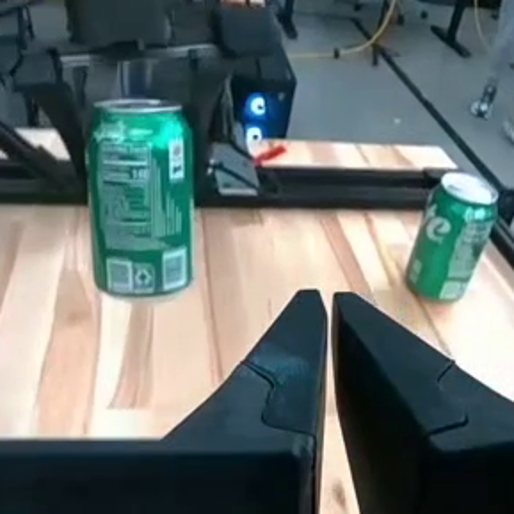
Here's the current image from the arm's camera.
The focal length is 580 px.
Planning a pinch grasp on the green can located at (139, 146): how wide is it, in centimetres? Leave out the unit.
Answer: 6.0
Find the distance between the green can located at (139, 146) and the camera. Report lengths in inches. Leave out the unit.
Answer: 12.9
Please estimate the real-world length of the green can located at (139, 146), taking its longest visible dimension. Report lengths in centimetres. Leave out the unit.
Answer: 12.1
